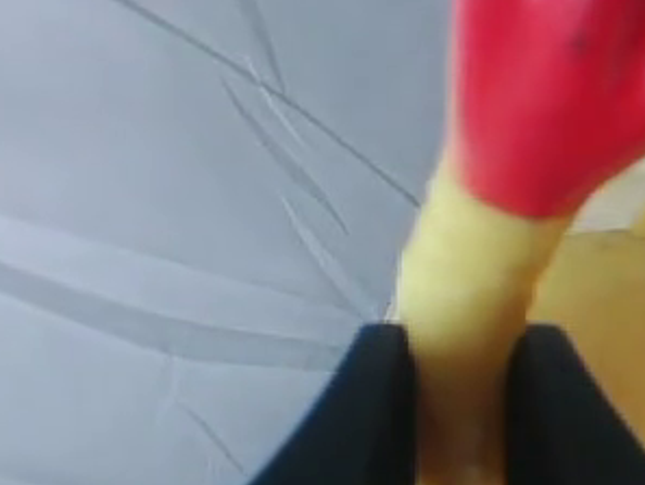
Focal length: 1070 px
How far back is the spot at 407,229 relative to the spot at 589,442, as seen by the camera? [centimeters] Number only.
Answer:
60.5
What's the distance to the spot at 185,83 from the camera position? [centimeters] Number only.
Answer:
61.7
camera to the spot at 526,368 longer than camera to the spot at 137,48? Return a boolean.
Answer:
false
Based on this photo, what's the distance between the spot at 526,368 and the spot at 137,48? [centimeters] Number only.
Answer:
52.6
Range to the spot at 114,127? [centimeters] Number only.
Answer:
61.3
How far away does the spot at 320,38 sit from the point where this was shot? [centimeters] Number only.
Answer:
63.4
